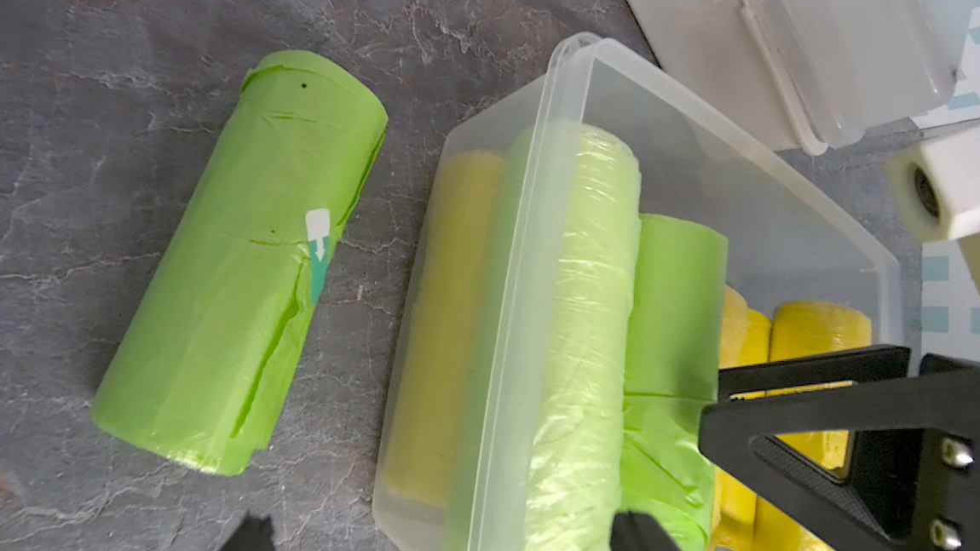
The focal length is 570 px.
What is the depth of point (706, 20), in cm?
33.4
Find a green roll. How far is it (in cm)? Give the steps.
Pixel: (199, 378)
Edge pixels: (164, 455), (346, 71)
Size in the image = sqrt((346 - 164)^2 + (455 - 71)^2) = 425 px
Actual size: about 12.2 cm
Depth = focal length * actual size / size in the image = 570 * 12.2 / 425 = 16.4 cm
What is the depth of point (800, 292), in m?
0.374
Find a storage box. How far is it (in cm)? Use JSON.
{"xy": [449, 491], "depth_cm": 18.2}
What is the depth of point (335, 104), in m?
0.192
